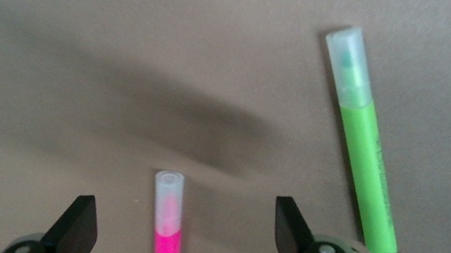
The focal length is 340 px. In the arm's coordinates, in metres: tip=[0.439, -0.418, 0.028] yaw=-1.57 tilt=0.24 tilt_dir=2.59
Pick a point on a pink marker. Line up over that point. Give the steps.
Pink marker: at (167, 180)
Going straight down, the gripper lands at: (197, 182)
Gap right in the picture ~ -0.016 m
Gap up in the picture ~ 0.002 m
Picture right, in the arm's axes = (cos(yaw), sin(yaw)) = (cos(-1.57), sin(-1.57)) = (0.001, -1.000)
Picture up, in the arm's axes = (-sin(yaw), cos(yaw)) = (1.000, 0.001)
Move = gap right * picture right + gap up * picture up = -0.016 * (0.001, -1.000) + 0.002 * (1.000, 0.001) = (0.002, 0.016) m
New position = tip + move = (0.439, -0.418) + (0.002, 0.016) = (0.441, -0.402) m
Distance to move = sqrt(0.002**2 + 0.016**2) = 0.016 m
Lined up before moving (within 0.02 m)? 0.016 < 0.02, so yes
